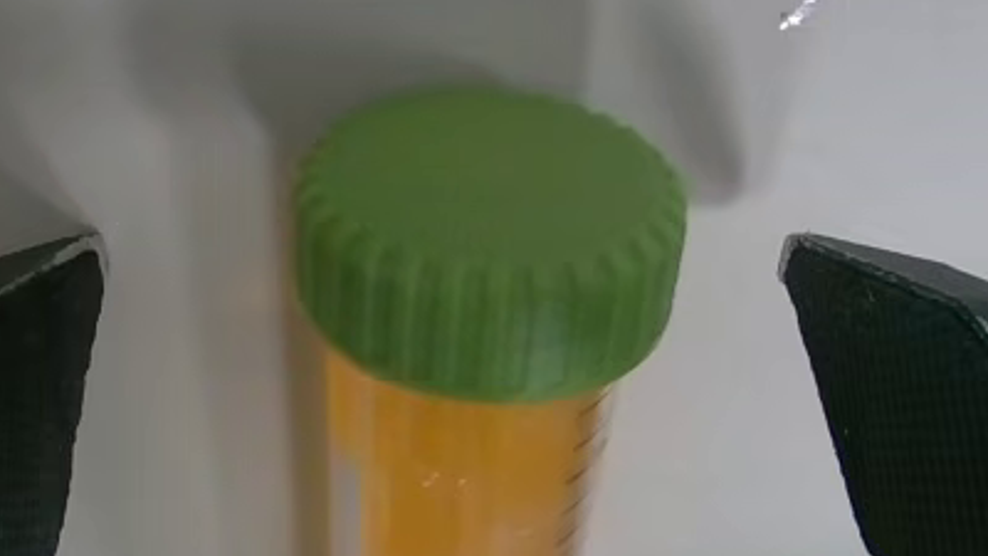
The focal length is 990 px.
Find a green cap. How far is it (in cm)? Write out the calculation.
Location: (490, 233)
Endpoints: (297, 244), (682, 244)
Size in pixels = 682 - 297 = 385 px
Actual size: about 3.2 cm
Distance from the camera = focal length * actual size / size in pixels = 990 * 3.2 / 385 = 8.2 cm
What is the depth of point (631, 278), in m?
0.08
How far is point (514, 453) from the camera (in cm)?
8.6
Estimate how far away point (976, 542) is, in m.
0.07
